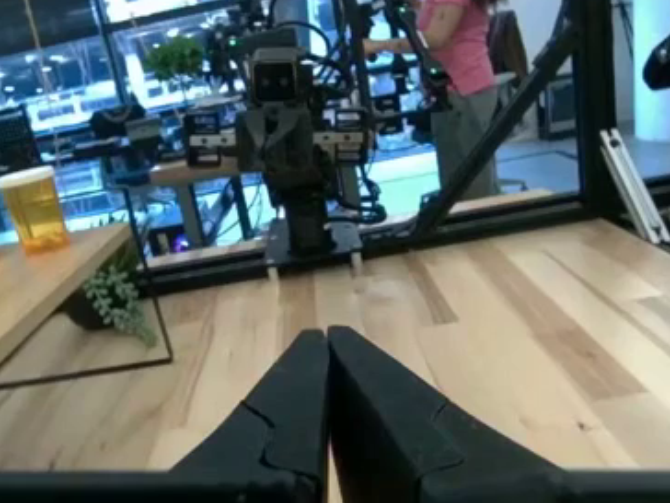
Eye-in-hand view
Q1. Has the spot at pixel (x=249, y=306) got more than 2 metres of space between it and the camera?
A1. No

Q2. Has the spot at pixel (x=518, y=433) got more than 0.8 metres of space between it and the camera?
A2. No

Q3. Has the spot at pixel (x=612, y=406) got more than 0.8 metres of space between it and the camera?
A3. No

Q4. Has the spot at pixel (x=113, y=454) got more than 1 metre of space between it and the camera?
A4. No

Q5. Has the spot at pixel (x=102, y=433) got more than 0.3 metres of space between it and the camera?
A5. Yes

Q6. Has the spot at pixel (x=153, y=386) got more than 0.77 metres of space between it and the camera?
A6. No

